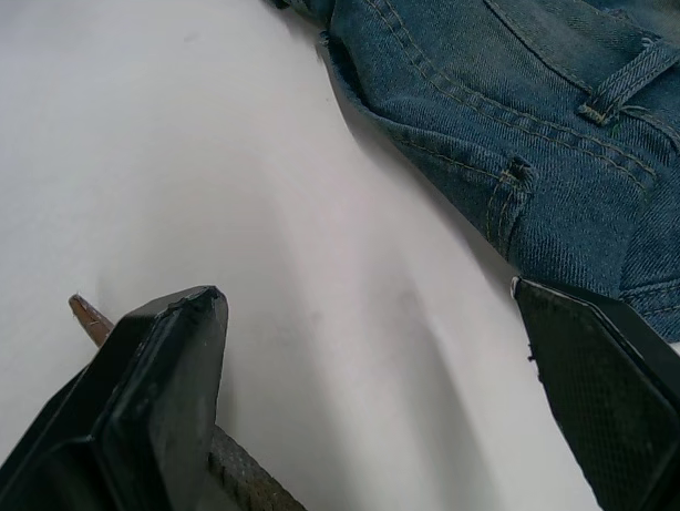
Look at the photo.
Prompt: From where this photo was taken, how far away is the spot at (591, 104)?
A) 3.7 centimeters
B) 6.1 centimeters
C) 15.9 centimeters
D) 9.8 centimeters
Response: C)

Prompt: The spot at (189, 234) — depth?
A) 2.0 centimeters
B) 7.7 centimeters
C) 3.9 centimeters
D) 15.3 centimeters
Response: D)

Prompt: Camera-to-spot at (415, 77) range?
A) 5.1 centimeters
B) 9.4 centimeters
C) 32.1 centimeters
D) 17.4 centimeters
Response: D)

